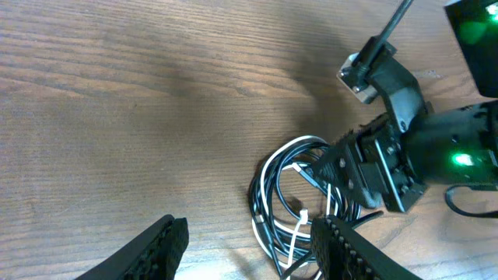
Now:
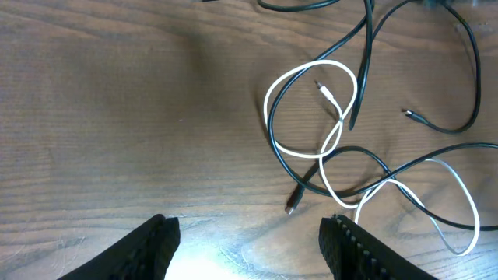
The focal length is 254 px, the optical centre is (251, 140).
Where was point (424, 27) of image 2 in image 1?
hidden
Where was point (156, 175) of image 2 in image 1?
[138, 223]
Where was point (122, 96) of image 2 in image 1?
[106, 149]
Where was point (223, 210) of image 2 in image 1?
[203, 255]
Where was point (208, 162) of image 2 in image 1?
[188, 209]
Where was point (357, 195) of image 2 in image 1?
hidden
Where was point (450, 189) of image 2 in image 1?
[420, 222]
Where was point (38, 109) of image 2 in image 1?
[24, 164]
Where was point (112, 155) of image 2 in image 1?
[95, 206]
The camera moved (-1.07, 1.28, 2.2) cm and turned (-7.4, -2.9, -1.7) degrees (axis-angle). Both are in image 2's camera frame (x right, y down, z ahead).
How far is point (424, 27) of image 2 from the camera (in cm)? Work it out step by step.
Match in image 1: hidden, so can't triangulate
Depth by eye ≈ 35.8 cm
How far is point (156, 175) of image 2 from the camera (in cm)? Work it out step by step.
Match in image 1: (138, 223)
Lens distortion: small
Without the rotation = (138, 223) rotated by (7.4, 2.9, 1.7) degrees = (155, 184)
Parallax in y = 184 − 175 = 9 px, too small to triangulate
Depth by eye ≈ 23.2 cm
